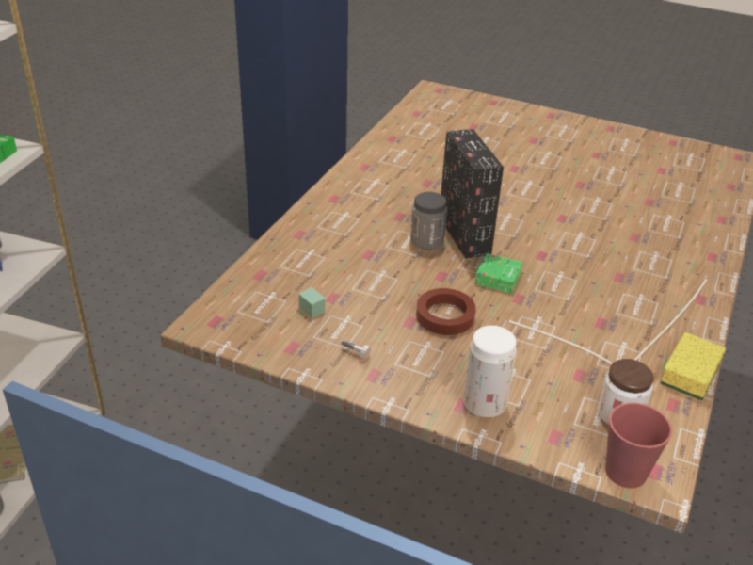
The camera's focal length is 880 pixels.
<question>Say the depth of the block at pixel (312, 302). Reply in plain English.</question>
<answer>Looks like 1.61 m.</answer>
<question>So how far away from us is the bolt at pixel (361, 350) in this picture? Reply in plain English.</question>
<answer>Around 1.53 m.</answer>
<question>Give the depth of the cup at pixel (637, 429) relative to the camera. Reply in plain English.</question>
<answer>Around 1.34 m.</answer>
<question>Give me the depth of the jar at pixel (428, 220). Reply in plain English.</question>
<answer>The camera is 1.76 m from the jar at pixel (428, 220).</answer>
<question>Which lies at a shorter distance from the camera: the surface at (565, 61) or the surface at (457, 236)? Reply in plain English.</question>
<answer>The closer one is the surface at (457, 236).</answer>
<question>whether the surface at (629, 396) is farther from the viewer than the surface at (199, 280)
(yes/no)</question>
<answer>no</answer>
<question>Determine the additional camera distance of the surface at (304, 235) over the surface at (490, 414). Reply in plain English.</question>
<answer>The gap is 0.41 m.</answer>
